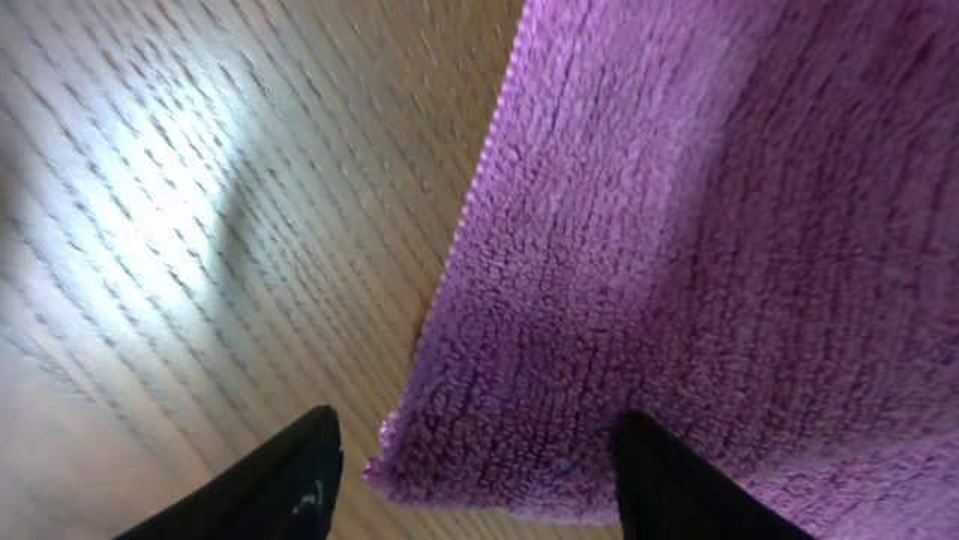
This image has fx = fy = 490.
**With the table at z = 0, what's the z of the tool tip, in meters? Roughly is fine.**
Approx. 0.03 metres

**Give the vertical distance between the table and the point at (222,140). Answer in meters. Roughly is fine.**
Approx. 0.00 metres

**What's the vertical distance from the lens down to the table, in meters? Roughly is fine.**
Approx. 0.11 metres

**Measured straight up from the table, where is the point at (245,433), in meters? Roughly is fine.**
Approx. 0.00 metres

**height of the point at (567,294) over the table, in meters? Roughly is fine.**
Approx. 0.02 metres

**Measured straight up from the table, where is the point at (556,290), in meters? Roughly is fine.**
Approx. 0.02 metres

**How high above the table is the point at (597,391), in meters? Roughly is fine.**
Approx. 0.02 metres

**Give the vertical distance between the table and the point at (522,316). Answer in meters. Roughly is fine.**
Approx. 0.02 metres

